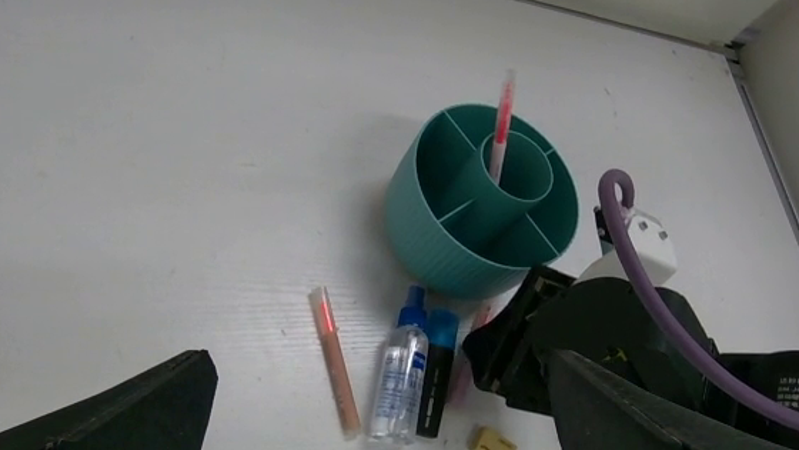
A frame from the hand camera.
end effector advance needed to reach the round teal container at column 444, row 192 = 10.7in
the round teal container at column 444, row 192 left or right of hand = Right
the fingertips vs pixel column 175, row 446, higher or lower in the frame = Higher
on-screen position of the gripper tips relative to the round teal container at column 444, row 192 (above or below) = Below
